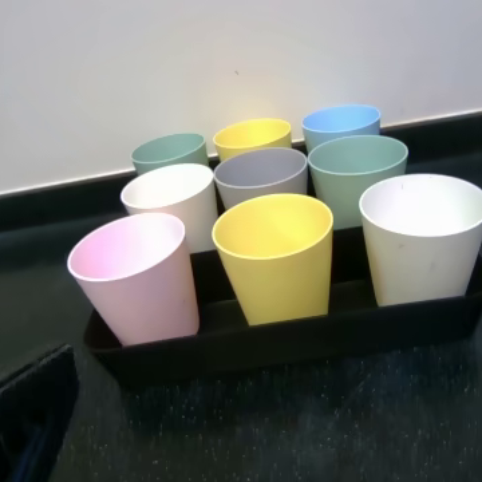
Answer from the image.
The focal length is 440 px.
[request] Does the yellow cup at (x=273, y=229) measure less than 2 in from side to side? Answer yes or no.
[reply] no
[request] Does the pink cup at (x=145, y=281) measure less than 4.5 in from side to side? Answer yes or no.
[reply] yes
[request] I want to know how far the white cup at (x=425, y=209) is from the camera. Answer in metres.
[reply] 0.300 m
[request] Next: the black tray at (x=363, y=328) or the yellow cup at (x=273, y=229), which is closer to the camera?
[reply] the black tray
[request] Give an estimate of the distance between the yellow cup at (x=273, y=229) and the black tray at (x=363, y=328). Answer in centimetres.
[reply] 9.5 cm
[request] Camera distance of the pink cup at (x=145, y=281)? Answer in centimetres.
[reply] 26.1 cm
